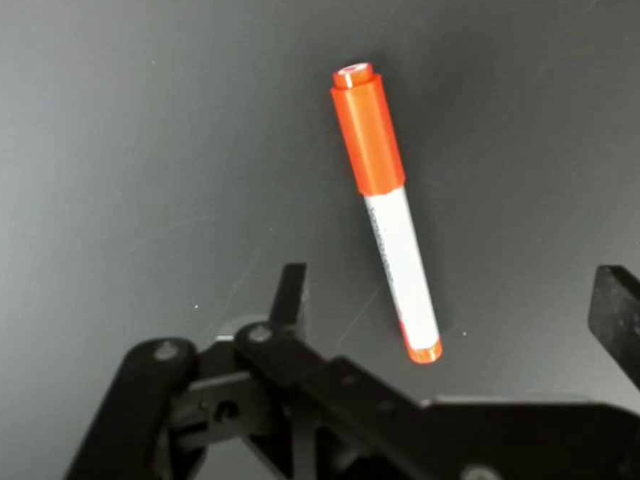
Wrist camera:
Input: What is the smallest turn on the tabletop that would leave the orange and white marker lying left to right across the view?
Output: 73°
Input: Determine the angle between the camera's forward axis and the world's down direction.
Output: 27°
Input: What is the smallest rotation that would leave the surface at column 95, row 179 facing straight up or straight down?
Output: 0°
